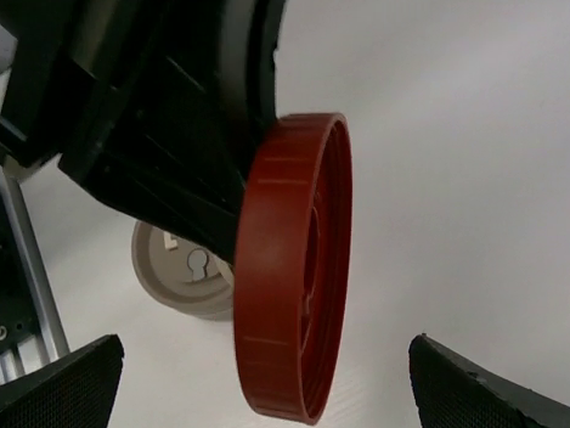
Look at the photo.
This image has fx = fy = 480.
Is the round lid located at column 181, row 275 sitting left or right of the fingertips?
Hmm, left.
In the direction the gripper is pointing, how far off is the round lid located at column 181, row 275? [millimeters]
About 157 millimeters along the axis.
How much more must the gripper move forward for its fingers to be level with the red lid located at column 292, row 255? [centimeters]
Roughly 0.9 centimeters ahead of the tips.
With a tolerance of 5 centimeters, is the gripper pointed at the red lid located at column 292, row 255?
yes
